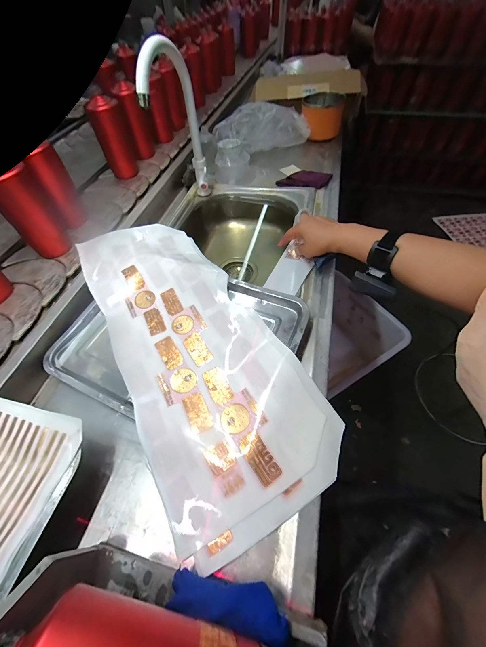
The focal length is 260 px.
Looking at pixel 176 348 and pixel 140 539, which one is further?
pixel 176 348

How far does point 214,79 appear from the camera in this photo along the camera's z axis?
1.26 metres

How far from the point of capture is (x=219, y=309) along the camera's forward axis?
48.0 centimetres

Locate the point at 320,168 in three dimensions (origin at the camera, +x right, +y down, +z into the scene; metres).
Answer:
(0.244, -0.491, 0.826)

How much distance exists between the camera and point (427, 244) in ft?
1.17

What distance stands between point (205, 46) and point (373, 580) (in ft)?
5.75

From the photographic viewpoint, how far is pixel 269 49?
1787 millimetres

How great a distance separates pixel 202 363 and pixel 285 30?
222.7 cm

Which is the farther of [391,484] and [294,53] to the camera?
[294,53]

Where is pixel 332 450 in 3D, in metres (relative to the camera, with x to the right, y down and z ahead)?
(0.117, 0.166, 0.340)

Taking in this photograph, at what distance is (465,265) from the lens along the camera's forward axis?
31.7cm

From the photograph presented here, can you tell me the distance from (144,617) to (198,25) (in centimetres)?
234.6

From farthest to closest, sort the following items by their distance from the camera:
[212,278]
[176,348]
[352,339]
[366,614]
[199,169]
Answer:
[352,339] → [199,169] → [212,278] → [176,348] → [366,614]

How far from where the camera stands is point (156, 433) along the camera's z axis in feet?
1.19

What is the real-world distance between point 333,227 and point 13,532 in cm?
59.1

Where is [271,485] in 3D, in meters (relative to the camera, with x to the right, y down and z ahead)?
(0.034, 0.194, 0.313)

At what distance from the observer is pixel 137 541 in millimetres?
303

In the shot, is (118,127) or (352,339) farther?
(352,339)

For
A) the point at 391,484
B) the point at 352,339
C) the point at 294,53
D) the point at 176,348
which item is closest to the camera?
the point at 176,348

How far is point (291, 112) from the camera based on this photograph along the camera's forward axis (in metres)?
0.84

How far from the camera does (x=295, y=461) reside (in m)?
0.33

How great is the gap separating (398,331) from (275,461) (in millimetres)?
895

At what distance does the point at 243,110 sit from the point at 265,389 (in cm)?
90.4
